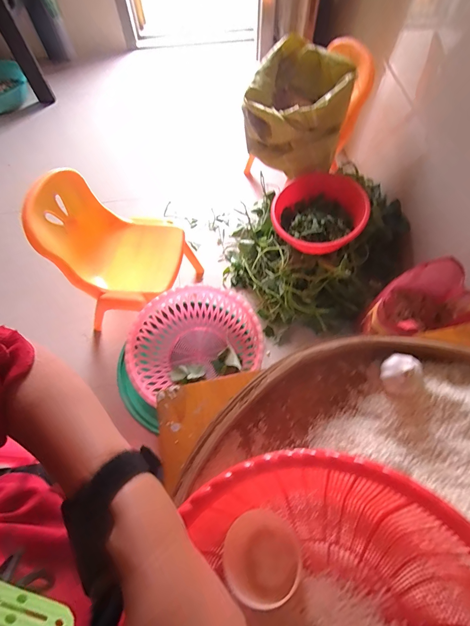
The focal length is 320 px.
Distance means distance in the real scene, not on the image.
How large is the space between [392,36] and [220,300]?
156.2cm

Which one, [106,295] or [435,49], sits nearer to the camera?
[106,295]

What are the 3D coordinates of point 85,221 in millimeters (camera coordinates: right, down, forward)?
(-442, -270, 947)

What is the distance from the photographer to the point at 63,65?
2.081 m

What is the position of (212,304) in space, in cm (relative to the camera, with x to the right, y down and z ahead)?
(-5.2, -2.0, 73.9)

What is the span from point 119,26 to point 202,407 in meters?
2.767

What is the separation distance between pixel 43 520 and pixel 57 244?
0.743 metres

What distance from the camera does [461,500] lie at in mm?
391

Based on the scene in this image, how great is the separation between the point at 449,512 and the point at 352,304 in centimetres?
86.1

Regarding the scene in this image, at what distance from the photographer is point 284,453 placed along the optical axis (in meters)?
0.323

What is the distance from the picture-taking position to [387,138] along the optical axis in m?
1.528

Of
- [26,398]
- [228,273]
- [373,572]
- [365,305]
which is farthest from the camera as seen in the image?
[228,273]

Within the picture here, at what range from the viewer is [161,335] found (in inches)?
28.53

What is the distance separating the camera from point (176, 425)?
0.464m

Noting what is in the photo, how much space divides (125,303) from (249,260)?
51.1 centimetres

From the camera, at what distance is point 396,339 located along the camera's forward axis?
477 mm

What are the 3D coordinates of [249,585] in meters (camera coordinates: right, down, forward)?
(0.016, 0.300, 0.352)

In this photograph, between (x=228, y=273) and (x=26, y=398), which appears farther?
(x=228, y=273)

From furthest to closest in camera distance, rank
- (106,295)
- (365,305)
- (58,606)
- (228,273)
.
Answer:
(228,273) → (365,305) → (106,295) → (58,606)

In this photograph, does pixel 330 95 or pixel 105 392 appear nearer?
pixel 330 95

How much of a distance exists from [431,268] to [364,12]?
1372 millimetres

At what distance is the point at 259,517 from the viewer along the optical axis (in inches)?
15.61

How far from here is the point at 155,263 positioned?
0.985m
